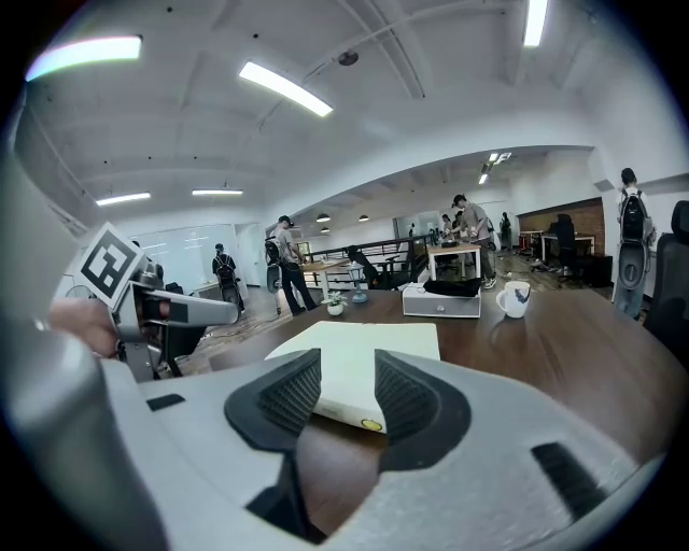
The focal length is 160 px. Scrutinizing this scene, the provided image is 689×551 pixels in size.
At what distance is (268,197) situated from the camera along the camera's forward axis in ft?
14.844

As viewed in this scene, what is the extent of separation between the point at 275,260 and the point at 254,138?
2703 millimetres

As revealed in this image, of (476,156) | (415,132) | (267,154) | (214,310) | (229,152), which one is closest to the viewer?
(214,310)

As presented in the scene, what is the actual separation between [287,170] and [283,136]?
3.851 ft

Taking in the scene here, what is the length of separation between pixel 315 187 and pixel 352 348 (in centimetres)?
381.4

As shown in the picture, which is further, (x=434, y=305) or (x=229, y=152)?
(x=229, y=152)

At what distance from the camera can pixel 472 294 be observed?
1.302 feet

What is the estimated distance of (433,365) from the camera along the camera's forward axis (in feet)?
0.234

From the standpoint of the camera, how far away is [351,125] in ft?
8.407

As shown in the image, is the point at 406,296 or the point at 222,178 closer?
the point at 406,296

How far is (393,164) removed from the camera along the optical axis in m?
2.385

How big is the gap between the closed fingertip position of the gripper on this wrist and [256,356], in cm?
45.3

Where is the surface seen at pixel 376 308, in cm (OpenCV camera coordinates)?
(12.2, 15.1, 64.4)

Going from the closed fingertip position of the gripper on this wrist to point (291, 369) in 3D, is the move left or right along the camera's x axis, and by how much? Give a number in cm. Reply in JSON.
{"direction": "left", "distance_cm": 2.1}

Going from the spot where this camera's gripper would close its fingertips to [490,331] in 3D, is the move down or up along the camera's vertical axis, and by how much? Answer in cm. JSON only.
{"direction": "down", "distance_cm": 10.7}

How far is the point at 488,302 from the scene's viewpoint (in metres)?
0.463

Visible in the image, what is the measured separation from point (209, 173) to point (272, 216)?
7.051ft

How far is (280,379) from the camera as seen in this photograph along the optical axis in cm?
6.4

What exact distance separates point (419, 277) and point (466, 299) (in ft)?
9.229

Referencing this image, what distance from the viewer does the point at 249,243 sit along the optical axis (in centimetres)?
464.8

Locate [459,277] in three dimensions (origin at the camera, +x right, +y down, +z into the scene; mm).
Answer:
(2342, 122, 2971)

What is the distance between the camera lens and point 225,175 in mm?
3312

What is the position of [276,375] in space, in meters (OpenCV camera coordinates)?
(-0.033, 0.049, 0.066)

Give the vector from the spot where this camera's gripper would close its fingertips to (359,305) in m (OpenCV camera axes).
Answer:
(0.065, 0.099, 0.612)

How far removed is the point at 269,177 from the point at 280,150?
3.880 ft

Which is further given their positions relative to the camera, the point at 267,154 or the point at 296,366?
the point at 267,154

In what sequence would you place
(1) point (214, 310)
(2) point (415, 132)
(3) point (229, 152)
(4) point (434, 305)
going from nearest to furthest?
(1) point (214, 310)
(4) point (434, 305)
(2) point (415, 132)
(3) point (229, 152)
